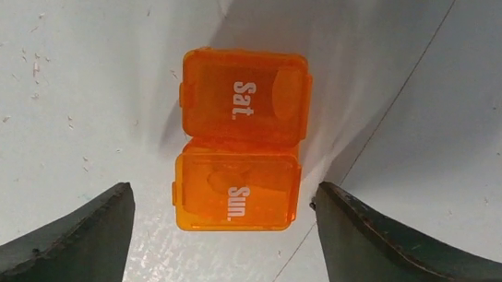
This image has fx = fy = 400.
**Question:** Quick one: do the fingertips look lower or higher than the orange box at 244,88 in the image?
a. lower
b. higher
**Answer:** a

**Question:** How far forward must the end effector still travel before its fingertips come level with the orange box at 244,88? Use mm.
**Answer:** 8mm

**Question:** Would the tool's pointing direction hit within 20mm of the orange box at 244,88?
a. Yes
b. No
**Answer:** b

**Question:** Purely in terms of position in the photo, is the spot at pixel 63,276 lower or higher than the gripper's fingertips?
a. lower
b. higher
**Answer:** a

